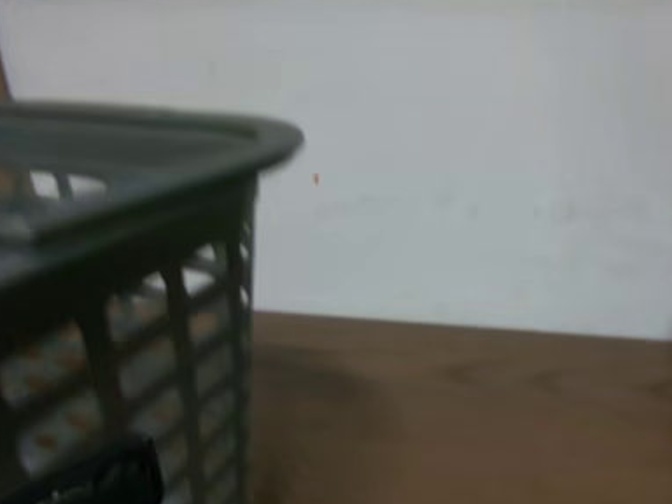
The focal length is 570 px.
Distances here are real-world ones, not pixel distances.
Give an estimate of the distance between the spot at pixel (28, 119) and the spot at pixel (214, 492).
0.233 metres
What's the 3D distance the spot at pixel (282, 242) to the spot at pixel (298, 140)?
0.438 metres
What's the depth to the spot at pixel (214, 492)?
0.273 metres
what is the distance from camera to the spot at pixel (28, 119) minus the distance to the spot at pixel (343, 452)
-0.114 metres
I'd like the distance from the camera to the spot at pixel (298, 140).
0.244 metres
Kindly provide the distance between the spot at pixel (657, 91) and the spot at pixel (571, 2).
0.119 metres
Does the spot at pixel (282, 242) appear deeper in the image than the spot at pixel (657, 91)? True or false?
True
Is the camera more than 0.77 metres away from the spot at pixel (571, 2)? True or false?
False
